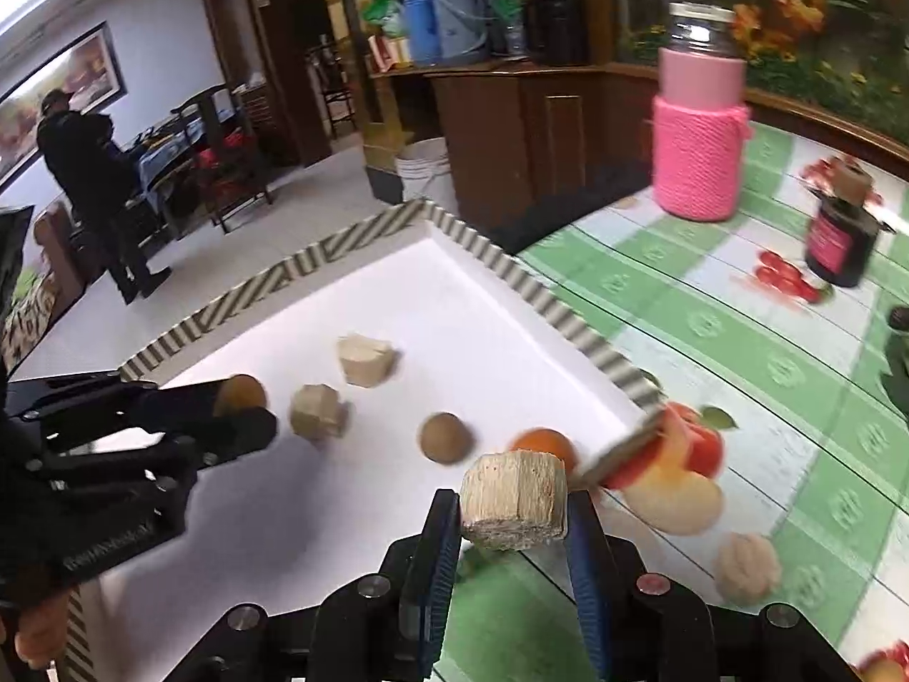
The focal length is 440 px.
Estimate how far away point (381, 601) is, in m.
0.072
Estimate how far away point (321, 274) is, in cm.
27.6
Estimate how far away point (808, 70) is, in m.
0.667
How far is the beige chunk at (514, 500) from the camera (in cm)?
11.3
